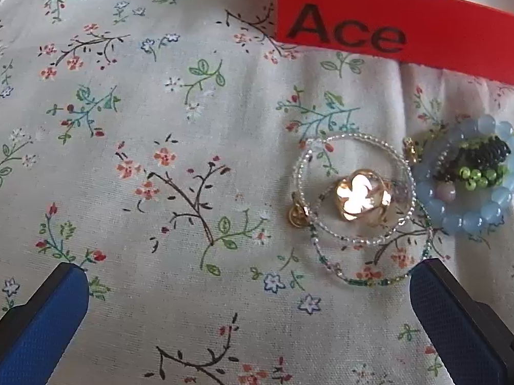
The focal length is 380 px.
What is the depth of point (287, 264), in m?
0.164
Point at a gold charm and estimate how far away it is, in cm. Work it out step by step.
Position in the image: (362, 193)
Endpoints: (363, 215), (364, 169)
Apparent size = sqrt((364 - 363)^2 + (215 - 169)^2) = 46 px
True size: about 2.3 cm
Distance from the camera = focal length * true size / apparent size = 380 * 2.3 / 46 = 19.0 cm
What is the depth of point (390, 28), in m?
0.204
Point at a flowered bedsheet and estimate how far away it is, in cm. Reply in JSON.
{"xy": [123, 121], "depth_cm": 19.8}
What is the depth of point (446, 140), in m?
0.197
